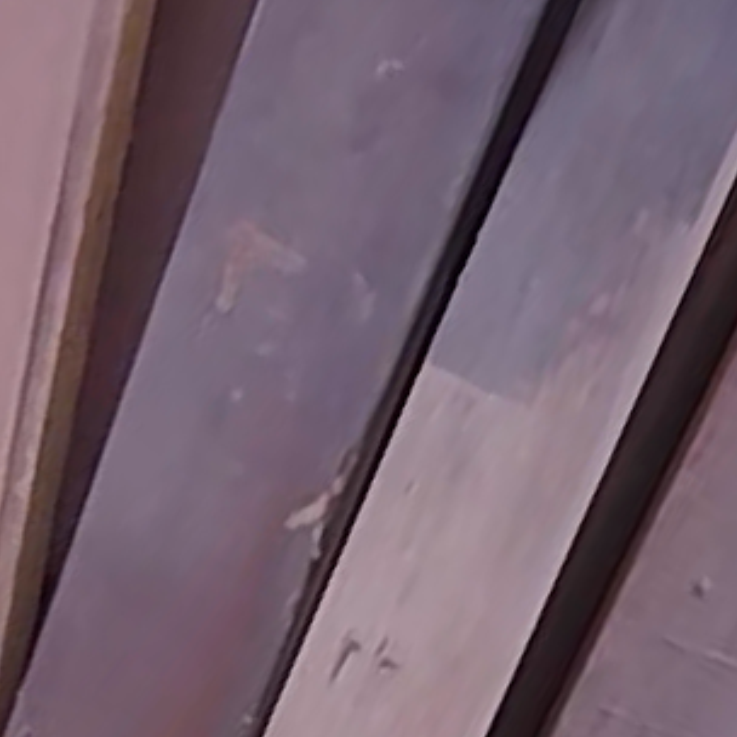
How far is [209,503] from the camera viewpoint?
84.7 centimetres

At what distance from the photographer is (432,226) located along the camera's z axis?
76.8 cm

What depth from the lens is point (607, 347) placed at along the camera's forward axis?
0.730m

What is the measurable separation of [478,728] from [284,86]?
33.4 cm

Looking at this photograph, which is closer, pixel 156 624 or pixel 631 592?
pixel 631 592

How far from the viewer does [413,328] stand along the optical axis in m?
0.788

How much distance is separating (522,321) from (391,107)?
0.123 metres

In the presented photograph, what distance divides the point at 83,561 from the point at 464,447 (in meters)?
0.247

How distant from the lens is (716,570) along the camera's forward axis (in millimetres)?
764

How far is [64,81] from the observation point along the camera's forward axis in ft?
2.741

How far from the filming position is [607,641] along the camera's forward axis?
788 mm

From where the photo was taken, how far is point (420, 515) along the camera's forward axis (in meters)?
0.784

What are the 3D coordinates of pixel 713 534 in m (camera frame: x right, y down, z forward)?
(0.171, 0.083, 0.759)

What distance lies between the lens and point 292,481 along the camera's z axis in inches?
32.34

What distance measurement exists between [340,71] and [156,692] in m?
0.362

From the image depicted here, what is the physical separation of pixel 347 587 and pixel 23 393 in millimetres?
222

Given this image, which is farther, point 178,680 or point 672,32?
point 178,680

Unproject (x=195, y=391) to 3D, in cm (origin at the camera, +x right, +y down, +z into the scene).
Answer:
(-9.0, 1.2, 83.8)

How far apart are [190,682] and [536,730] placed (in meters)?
0.193

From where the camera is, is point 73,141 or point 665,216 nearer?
point 665,216

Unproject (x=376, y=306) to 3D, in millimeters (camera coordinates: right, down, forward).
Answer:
(5, -31, 789)
